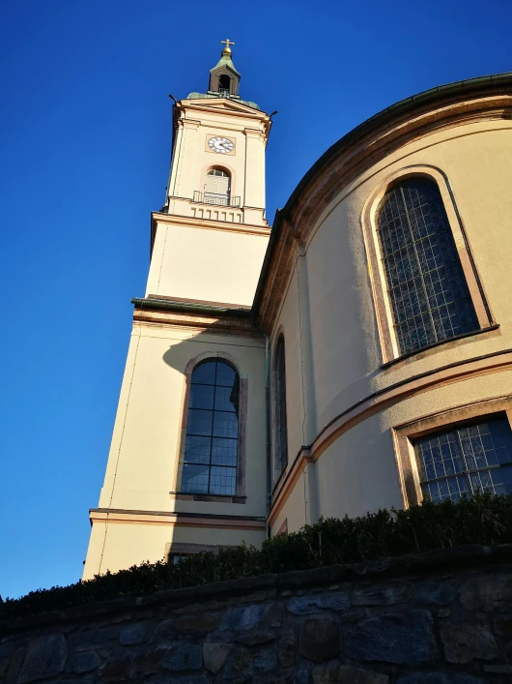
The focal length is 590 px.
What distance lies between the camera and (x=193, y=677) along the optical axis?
529cm

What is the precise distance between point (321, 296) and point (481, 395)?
181 inches

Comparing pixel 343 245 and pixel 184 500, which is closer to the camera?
pixel 343 245

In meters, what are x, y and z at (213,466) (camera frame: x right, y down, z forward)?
(-1.13, 3.28, 15.56)

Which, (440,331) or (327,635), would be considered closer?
(327,635)

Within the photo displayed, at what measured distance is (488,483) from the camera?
7.89 m

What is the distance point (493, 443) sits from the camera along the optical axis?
26.7ft

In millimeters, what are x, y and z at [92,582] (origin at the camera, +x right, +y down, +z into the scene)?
(-1871, 2747, 6737)

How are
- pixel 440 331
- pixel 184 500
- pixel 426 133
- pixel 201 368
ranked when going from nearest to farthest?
1. pixel 440 331
2. pixel 426 133
3. pixel 184 500
4. pixel 201 368

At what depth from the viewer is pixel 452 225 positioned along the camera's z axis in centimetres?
1030

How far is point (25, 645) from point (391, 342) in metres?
6.88

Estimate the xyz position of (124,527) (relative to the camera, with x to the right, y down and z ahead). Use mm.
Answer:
(-3073, 4320, 13747)

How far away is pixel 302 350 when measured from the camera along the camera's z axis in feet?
40.4

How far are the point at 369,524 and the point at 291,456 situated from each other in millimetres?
6947

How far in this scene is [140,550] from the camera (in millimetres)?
13483

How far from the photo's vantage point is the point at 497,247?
31.3ft

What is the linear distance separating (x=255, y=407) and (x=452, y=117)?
885 centimetres

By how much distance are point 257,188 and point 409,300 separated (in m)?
15.8

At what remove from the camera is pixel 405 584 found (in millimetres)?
4869

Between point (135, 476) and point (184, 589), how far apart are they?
925cm

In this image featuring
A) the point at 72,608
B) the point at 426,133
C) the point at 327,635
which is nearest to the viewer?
the point at 327,635

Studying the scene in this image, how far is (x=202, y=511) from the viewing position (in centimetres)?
1444

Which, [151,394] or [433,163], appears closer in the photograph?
[433,163]
